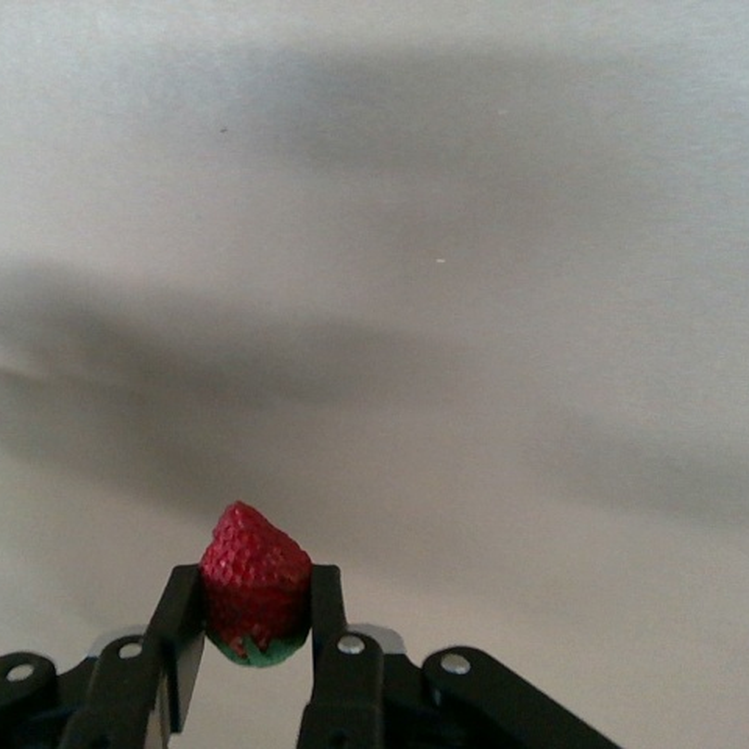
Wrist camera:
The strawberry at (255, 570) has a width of twenty-six millimetres.
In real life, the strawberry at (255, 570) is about thirty-seven millimetres long.
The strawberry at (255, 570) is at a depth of one hundred forty-eight millimetres.
